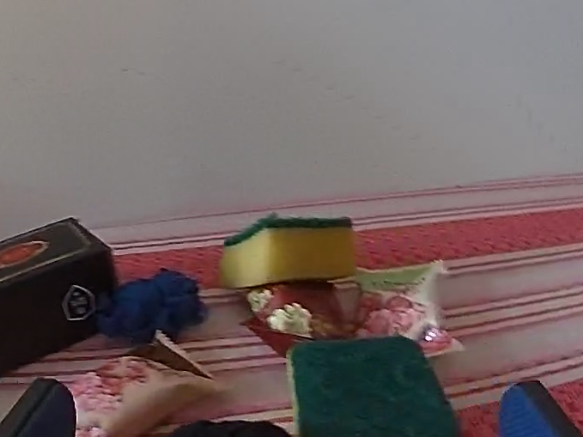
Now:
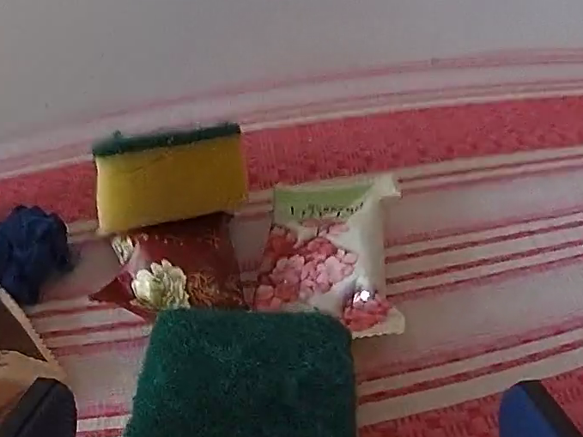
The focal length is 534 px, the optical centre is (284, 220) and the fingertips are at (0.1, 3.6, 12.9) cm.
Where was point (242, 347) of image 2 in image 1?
[366, 352]
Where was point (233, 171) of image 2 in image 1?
[347, 250]
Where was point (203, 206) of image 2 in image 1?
[326, 271]
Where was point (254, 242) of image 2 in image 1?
[351, 302]
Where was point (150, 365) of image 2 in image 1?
[299, 369]
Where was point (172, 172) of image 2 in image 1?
[306, 246]
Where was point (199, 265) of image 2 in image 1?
[318, 309]
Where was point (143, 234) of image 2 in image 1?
[281, 286]
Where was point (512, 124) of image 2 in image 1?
[520, 230]
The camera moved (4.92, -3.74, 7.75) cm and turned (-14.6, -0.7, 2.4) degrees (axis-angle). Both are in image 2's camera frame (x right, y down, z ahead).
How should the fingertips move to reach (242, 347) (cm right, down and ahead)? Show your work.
Match in image 1: (366, 352)
Lens distortion: small
With the camera's turn undone = (366, 352) rotated by (14.6, 0.7, -2.4) degrees = (373, 210)
Disparity in y = 210 − 347 = -137 px
Pixels from centre = 210 − 220 = -10 px
Depth = (focal length × move down − pixels from centre × move ahead) / disparity = (534 × (-3.74) − (-10) × 7.75) / (-137) = (-1997.16 − (-77.5)) / (-137) = -1919.66 / (-137) = 14.0 cm
Right of the camera = (x − centre x) × depth / focal length = (242 − 284) × 14.0 / 534 = -1.1 cm
Down from the camera = (y − centre y) × depth / focal length = (347 − 220) × 14.0 / 534 = 3.3 cm
Offset = (right, down, depth) − fingertips = (-1.1, 3.3, 14.0) − (0.1, 3.6, 12.9) = (-1.2, -0.3, 1.1) cm
Between the fingers? maybe
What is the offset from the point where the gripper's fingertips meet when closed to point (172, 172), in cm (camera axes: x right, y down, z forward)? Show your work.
Match in image 1: (306, 246)
Lens distortion: small
With the camera's turn undone = (306, 246) rotated by (14.6, 0.7, -2.4) degrees = (311, 107)
Disparity in x = 311 − 172 = 139 px
Pixels from centre = 311 − 284 = 27 px
Depth = (focal length × move right − pixels from centre × move ahead) / disparity = (534 × 4.92 − 27 × 7.75) / 139 = (2627.28 − 209.25) / 139 = 2418.03 / 139 = 17.4 cm
Right of the camera = (x − centre x) × depth / focal length = (172 − 284) × 17.4 / 534 = -3.6 cm
Down from the camera = (y − centre y) × depth / focal length = (172 − 220) × 17.4 / 534 = -1.6 cm
Offset = (right, down, depth) − fingertips = (-3.6, -1.6, 17.4) − (0.1, 3.6, 12.9) = (-3.7, -5.2, 4.5) cm
Between the fingers? no
